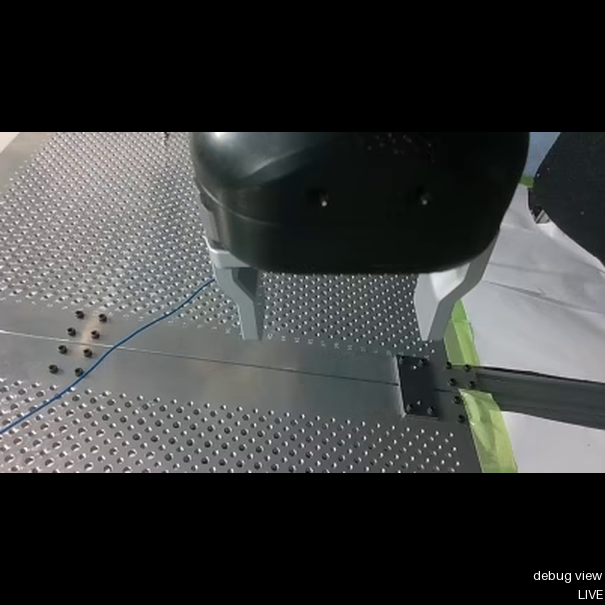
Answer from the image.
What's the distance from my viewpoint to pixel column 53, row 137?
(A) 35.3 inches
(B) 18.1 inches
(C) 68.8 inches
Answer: A
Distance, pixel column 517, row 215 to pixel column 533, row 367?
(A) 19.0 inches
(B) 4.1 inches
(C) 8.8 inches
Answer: A
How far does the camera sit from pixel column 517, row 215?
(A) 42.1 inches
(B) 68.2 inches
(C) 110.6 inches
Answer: A
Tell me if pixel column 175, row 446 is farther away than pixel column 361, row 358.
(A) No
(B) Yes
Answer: A
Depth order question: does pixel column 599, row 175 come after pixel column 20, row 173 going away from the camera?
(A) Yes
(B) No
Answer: A
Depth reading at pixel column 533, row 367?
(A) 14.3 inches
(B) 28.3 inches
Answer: B
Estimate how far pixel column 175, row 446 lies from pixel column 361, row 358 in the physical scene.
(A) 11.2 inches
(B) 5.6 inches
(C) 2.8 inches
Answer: A
